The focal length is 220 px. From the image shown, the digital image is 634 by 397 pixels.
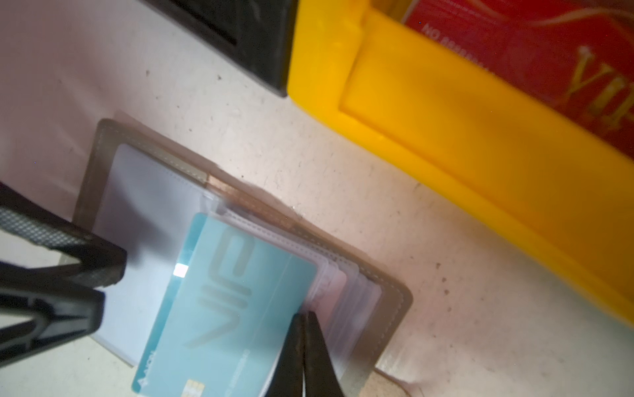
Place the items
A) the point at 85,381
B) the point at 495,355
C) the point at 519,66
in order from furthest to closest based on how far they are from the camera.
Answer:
the point at 85,381
the point at 495,355
the point at 519,66

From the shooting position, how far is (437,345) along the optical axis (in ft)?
0.318

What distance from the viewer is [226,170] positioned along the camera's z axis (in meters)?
0.101

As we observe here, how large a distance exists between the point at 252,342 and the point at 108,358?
97 mm

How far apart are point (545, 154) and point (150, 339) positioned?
145 mm

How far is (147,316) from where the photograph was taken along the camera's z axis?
114 millimetres

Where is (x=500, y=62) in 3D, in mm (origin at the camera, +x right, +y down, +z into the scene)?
(63, -41, 71)

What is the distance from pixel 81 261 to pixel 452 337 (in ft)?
0.523

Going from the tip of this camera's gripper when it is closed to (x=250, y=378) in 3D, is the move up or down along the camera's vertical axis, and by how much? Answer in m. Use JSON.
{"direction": "down", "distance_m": 0.026}

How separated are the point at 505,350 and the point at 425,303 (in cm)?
3.6

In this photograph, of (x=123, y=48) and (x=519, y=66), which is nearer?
(x=519, y=66)

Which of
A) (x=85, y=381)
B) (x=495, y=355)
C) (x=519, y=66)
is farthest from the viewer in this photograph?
(x=85, y=381)

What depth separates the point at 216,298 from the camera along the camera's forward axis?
9.5cm

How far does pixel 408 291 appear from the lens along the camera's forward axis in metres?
0.096

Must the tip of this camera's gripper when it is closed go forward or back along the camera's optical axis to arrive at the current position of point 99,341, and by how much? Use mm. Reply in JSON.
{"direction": "forward", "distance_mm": 31}

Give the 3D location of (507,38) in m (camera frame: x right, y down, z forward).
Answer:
(0.064, -0.047, 0.070)

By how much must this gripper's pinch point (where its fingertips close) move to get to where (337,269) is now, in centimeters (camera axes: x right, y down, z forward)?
(1.5, -2.1, 0.3)

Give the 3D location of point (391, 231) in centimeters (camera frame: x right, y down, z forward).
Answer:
(3.7, 1.3, 9.4)

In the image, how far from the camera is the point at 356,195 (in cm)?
9.4

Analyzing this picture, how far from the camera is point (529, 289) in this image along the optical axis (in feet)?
0.291

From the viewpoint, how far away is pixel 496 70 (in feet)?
0.236

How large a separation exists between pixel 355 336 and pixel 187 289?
0.252ft

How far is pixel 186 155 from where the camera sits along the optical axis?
0.103m

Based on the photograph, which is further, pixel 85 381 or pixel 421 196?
pixel 85 381

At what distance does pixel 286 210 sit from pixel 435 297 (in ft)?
0.239

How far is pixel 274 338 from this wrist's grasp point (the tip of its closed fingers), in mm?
15
